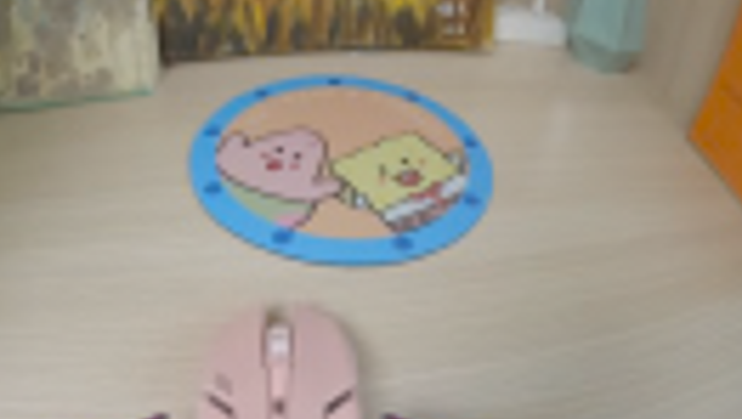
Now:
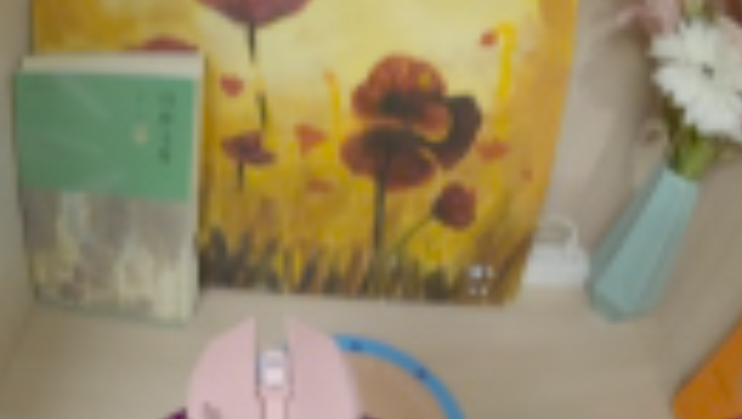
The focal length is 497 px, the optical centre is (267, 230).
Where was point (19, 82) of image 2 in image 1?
out of view
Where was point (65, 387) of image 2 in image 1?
[24, 167]
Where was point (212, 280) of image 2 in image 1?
[173, 49]
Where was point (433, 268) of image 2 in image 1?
[400, 6]
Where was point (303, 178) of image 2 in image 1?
out of view
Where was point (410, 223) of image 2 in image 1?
out of view
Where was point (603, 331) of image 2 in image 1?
[595, 77]
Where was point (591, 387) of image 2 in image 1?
[599, 115]
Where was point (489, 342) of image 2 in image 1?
[478, 77]
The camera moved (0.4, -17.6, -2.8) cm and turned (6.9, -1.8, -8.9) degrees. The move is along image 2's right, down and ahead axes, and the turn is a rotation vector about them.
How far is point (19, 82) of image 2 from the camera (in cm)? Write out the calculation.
Match in image 1: out of view, so can't triangulate
Depth ≈ 38.1 cm
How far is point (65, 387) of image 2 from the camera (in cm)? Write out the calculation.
Match in image 1: (24, 167)
Lens distortion: too large to triangulate
Depth ≈ 40.5 cm
